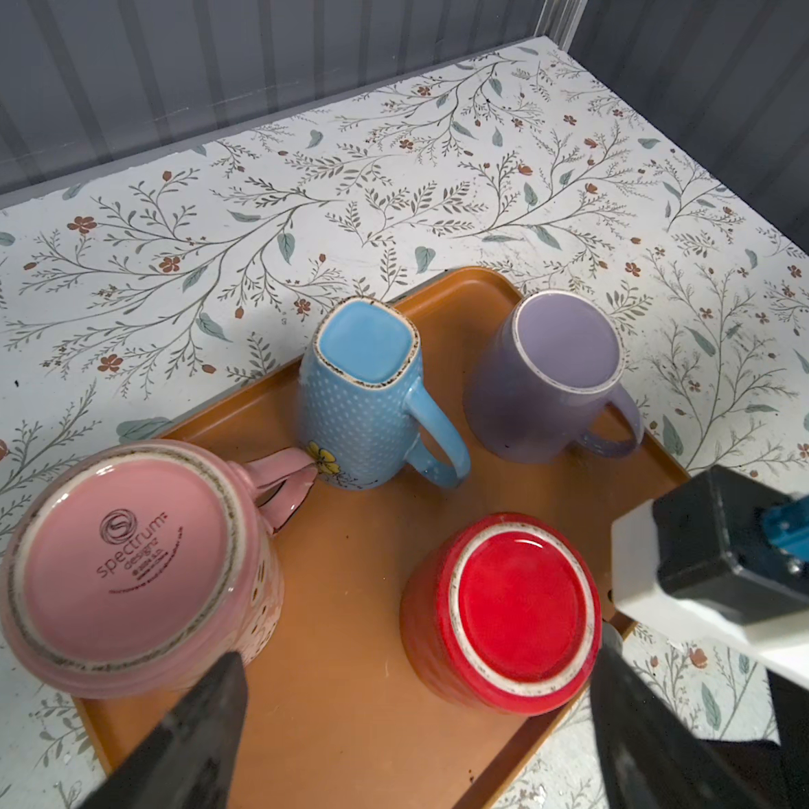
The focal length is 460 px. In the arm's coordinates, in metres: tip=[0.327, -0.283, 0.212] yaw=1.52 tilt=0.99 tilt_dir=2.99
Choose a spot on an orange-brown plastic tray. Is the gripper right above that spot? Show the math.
Orange-brown plastic tray: pixel (355, 748)
Spot straight below the gripper: (362, 688)
Gap right in the picture ≈ -0.003 m
Gap up in the picture ≈ -0.026 m
Picture right, in the arm's axes = (cos(yaw), sin(yaw)) = (cos(1.52), sin(1.52)) = (0.051, 0.999)
Picture up, in the arm's axes = (-sin(yaw), cos(yaw)) = (-0.999, 0.051)
Move = gap right × picture right + gap up × picture up = -0.003 × (0.051, 0.999) + (-0.026) × (-0.999, 0.051) = (0.026, -0.004) m
Target = tip + move = (0.327, -0.283) + (0.026, -0.004) = (0.353, -0.287) m
Distance to move = √(0.026² + (-0.004)²) = 0.026 m
Lined up (within 0.02 m)? 0.026 ≥ 0.02, so no
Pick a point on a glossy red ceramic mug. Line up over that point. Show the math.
Glossy red ceramic mug: pixel (501, 599)
Spot straight below the gripper: (362, 688)
Gap right in the picture ≈ 0.056 m
Gap up in the picture ≈ 0.032 m
Picture right, in the arm's axes = (cos(yaw), sin(yaw)) = (cos(1.52), sin(1.52)) = (0.051, 0.999)
Picture up, in the arm's axes = (-sin(yaw), cos(yaw)) = (-0.999, 0.051)
Move = gap right × picture right + gap up × picture up = 0.056 × (0.051, 0.999) + 0.032 × (-0.999, 0.051) = (-0.029, 0.058) m
Target = tip + move = (0.327, -0.283) + (-0.029, 0.058) = (0.298, -0.225) m
Distance to move = √((-0.029)² + 0.058²) = 0.065 m
Lined up before the move (within 0.02 m)? 0.065 ≥ 0.02, so no
